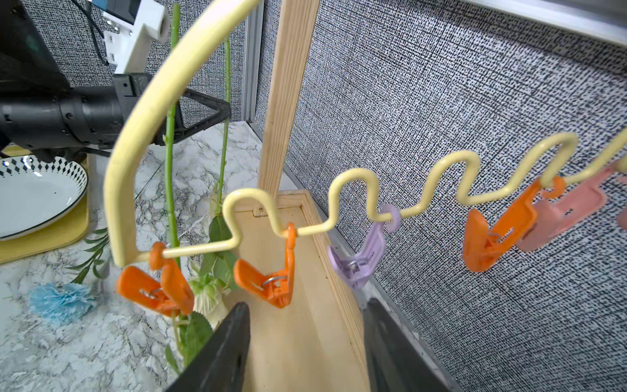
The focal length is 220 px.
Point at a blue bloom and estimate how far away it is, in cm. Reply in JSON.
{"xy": [62, 304], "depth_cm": 31.1}
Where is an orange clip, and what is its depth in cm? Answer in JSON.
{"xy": [168, 297], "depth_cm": 12.9}
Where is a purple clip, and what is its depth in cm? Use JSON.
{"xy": [373, 248], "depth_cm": 12.8}
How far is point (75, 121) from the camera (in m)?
0.212
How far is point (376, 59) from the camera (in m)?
0.410
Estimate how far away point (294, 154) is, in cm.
71.3
